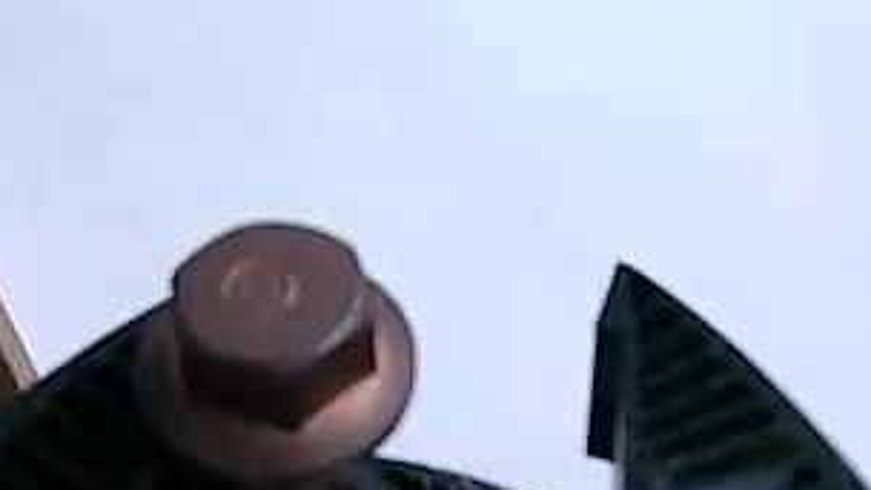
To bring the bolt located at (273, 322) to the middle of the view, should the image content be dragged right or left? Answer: right
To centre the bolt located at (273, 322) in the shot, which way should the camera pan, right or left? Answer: left
